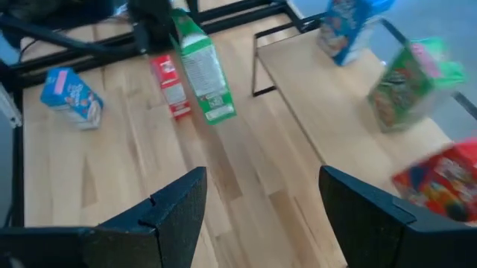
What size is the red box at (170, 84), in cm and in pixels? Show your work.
Physical span ≈ 13.7 cm
Edges: (159, 57), (184, 116)
Span in pixels = √((184 − 159)² + (116 − 57)²) = 64 px
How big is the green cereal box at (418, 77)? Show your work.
Physical span ≈ 11.9 cm
Edges: (375, 112), (445, 56)
Span in pixels = √((445 − 375)² + (112 − 56)²) = 90 px
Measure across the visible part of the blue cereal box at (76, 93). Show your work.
Physical span ≈ 7.7 cm
Edges: (63, 113), (84, 83)
Span in pixels = √((84 − 63)² + (113 − 83)²) = 37 px
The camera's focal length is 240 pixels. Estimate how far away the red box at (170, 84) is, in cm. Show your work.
Distance from the camera = focal length × physical span ÷ span in pixels = 240 × 13.7 ÷ 64 = 51.4 cm
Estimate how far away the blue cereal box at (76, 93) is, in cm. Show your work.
Distance from the camera = focal length × physical span ÷ span in pixels = 240 × 7.7 ÷ 37 = 49.9 cm
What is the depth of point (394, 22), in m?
1.951
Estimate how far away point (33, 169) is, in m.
0.504
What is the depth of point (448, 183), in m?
0.253
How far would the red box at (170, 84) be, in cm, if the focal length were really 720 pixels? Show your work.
Distance from the camera = focal length × physical span ÷ span in pixels = 720 × 13.7 ÷ 64 = 154.1 cm
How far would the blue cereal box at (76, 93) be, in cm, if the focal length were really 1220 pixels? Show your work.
Distance from the camera = focal length × physical span ÷ span in pixels = 1220 × 7.7 ÷ 37 = 253.9 cm
